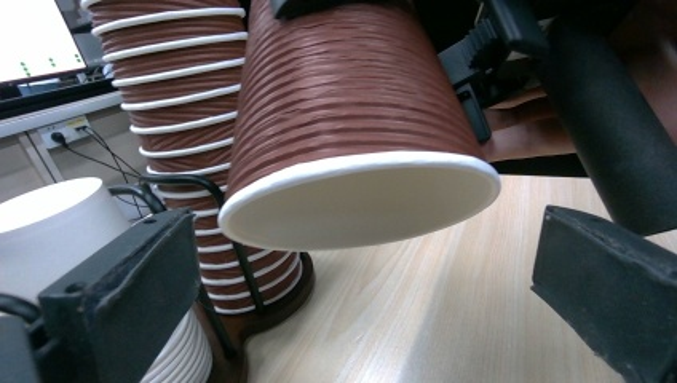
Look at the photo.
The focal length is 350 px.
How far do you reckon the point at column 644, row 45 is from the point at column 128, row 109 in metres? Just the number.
0.250
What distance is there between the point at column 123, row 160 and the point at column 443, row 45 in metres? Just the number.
1.659
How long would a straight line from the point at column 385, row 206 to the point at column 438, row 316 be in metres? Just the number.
0.184
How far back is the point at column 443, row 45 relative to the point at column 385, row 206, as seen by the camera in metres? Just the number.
0.078
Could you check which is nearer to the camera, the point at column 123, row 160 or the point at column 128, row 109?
point at column 128, row 109
